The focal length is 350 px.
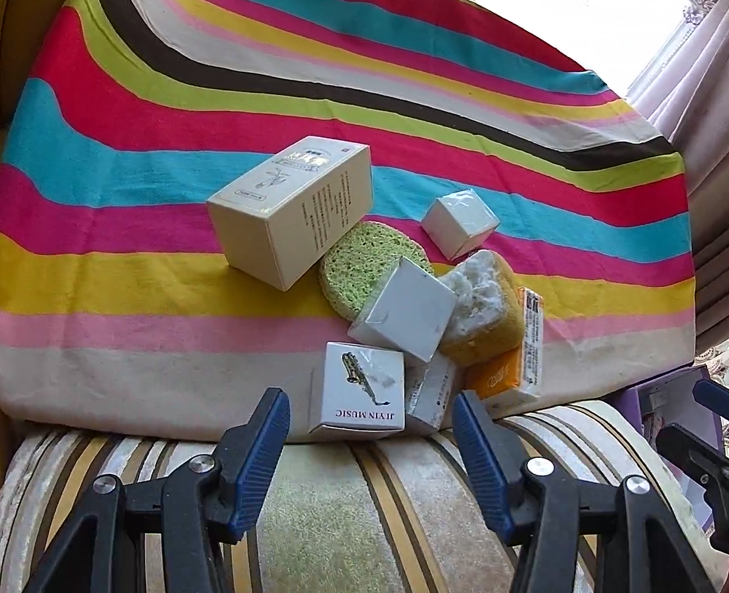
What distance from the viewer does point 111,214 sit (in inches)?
7.89

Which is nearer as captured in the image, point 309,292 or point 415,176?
point 309,292

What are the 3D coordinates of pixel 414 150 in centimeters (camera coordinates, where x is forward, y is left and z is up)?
(33.6, -5.0, 14.8)

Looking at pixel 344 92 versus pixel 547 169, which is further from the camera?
pixel 547 169

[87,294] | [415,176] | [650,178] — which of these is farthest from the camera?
[650,178]

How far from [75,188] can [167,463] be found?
8.18 inches

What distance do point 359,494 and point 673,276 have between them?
57.2 centimetres

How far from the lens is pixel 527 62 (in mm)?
516

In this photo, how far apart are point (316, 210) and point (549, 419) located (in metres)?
0.199

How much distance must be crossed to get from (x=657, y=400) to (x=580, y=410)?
1.142ft

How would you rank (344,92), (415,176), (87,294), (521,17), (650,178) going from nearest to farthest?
(87,294) < (415,176) < (344,92) < (650,178) < (521,17)

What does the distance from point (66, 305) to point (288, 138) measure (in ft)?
0.738

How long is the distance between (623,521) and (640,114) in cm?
72.8

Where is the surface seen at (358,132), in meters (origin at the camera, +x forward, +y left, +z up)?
(0.323, 0.006, 0.161)

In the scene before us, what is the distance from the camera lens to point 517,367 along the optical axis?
17.7cm

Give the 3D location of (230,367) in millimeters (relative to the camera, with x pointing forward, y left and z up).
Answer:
(182, 74, -39)

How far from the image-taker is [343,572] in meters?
0.101

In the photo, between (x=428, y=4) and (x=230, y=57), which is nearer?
(x=230, y=57)

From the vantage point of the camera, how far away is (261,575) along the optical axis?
0.094m

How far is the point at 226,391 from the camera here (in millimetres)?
175

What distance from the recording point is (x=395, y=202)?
284 mm

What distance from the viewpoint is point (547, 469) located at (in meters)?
0.070

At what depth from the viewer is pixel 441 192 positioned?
31.3 centimetres
